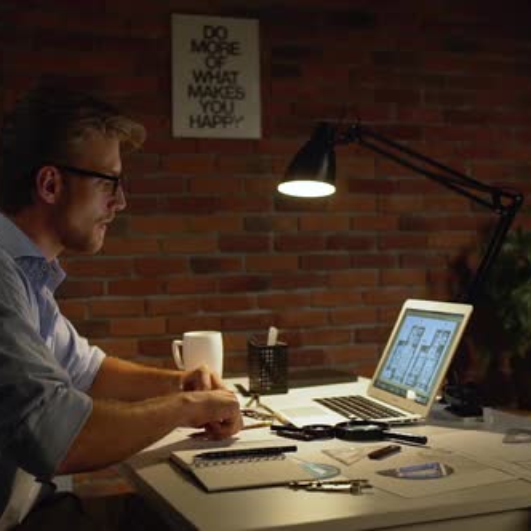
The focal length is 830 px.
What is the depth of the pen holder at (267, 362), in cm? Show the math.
Edges: (256, 336), (256, 393)
Real size: about 15.5 cm
Size in the image = 393 - 336 = 57 px
Distance from the camera = focal length * real size / size in the image = 830 * 15.5 / 57 = 225.7 cm
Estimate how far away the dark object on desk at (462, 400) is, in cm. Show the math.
Edges: (441, 401), (481, 401)
Real size: about 9.1 cm
Size in the image = 481 - 441 = 40 px
Distance from the camera = focal length * real size / size in the image = 830 * 9.1 / 40 = 188.8 cm
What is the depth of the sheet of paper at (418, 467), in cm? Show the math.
Edges: (330, 459), (517, 478)
Real size: about 32.3 cm
Size in the image = sqrt((517 - 330)^2 + (478 - 459)^2) = 188 px
Distance from the camera = focal length * real size / size in the image = 830 * 32.3 / 188 = 142.6 cm
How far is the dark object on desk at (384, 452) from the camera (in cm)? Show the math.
Edges: (368, 458), (400, 446)
Real size: about 6.4 cm
Size in the image = sqrt((400 - 368)^2 + (458 - 446)^2) = 34 px
Distance from the camera = focal length * real size / size in the image = 830 * 6.4 / 34 = 156.2 cm
